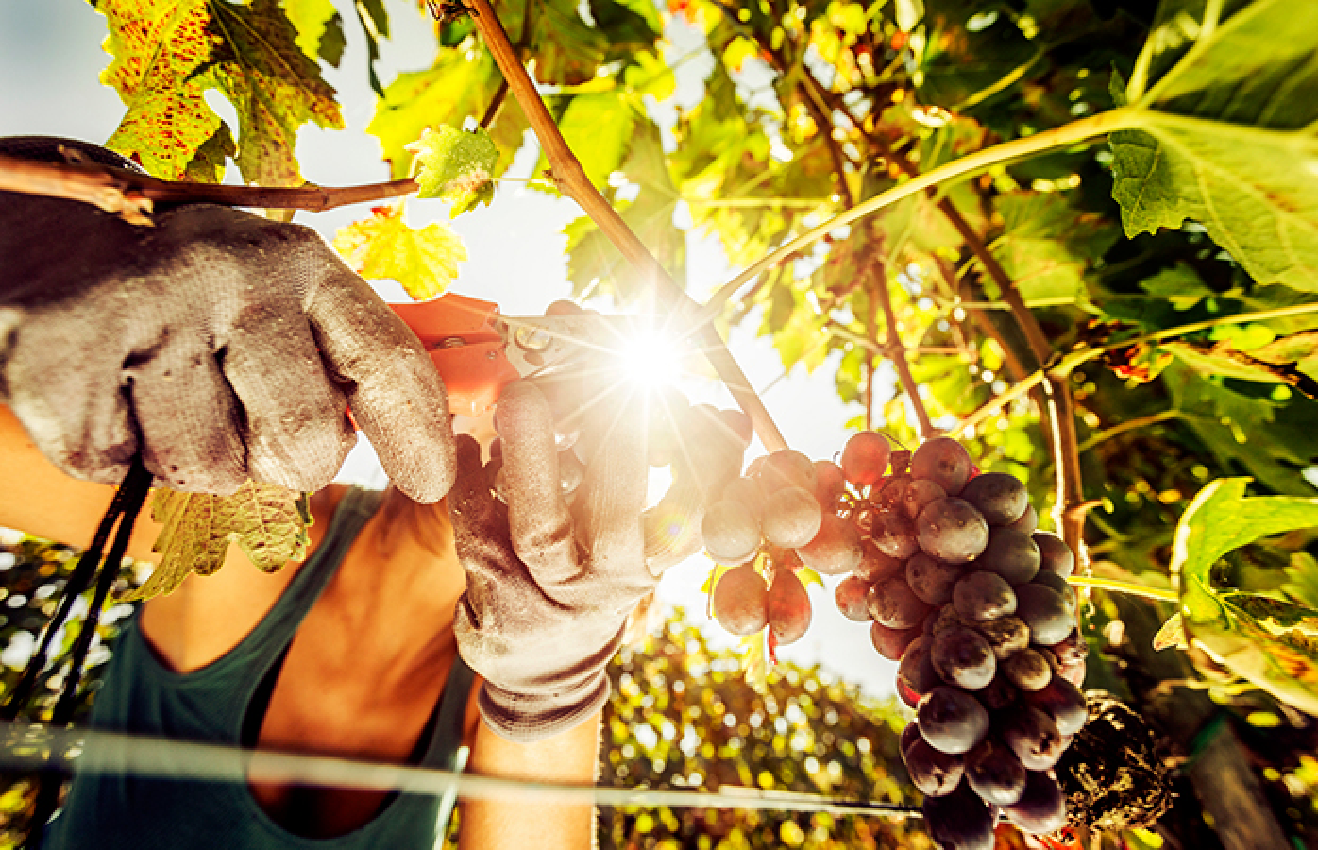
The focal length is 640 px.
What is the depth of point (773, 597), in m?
0.23
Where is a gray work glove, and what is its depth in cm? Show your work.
Location: (571, 552)
Opposite edges: (488, 722), (639, 405)
Span in the image = √((639 − 488)² + (722 − 405)²) = 351 px
True span ≈ 13.8 cm
Distance from the camera = focal length × true span ÷ span in the image = 640 × 13.8 ÷ 351 = 25.2 cm
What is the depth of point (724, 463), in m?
0.23
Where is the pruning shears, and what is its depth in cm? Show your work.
Location: (503, 344)
Opposite edges: (425, 346), (629, 337)
Span in the image = √((629 − 425)² + (346 − 337)²) = 204 px
True span ≈ 7.9 cm
Distance from the camera = focal length × true span ÷ span in the image = 640 × 7.9 ÷ 204 = 24.8 cm
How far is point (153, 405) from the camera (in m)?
0.18
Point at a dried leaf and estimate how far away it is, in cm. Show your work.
Location: (223, 526)
Opposite edges: (125, 597), (308, 510)
Span in the image = √((308 − 125)² + (597 − 510)²) = 203 px
True span ≈ 7.9 cm
Distance from the camera = focal length × true span ÷ span in the image = 640 × 7.9 ÷ 203 = 24.9 cm
